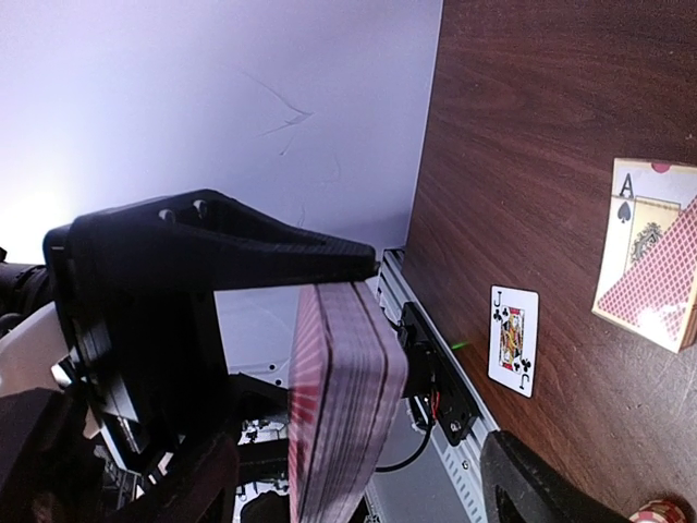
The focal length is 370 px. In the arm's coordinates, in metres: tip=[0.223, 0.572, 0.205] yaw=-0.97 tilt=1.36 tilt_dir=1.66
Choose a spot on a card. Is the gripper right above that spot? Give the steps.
Card: at (514, 305)
Spot straight below the gripper: (359, 456)
Offset right in the image ≈ -0.163 m (measured parallel to the ground, though from here the point appears right of the landing spot)
Offset up in the image ≈ 0.029 m
Image right, in the arm's axes = (cos(yaw), sin(yaw)) = (cos(-0.97), sin(-0.97)) = (0.565, -0.825)
Image up, in the arm's axes = (-sin(yaw), cos(yaw)) = (0.825, 0.565)
Move = offset right × image right + offset up × image up = -0.163 × (0.565, -0.825) + 0.029 × (0.825, 0.565) = (-0.068, 0.151) m
Target = tip + move = (0.223, 0.572) + (-0.068, 0.151) = (0.155, 0.723) m
Distance to move = √((-0.068)² + 0.151²) = 0.166 m
Lined up (within 0.02 m)? 0.166 ≥ 0.02, so no
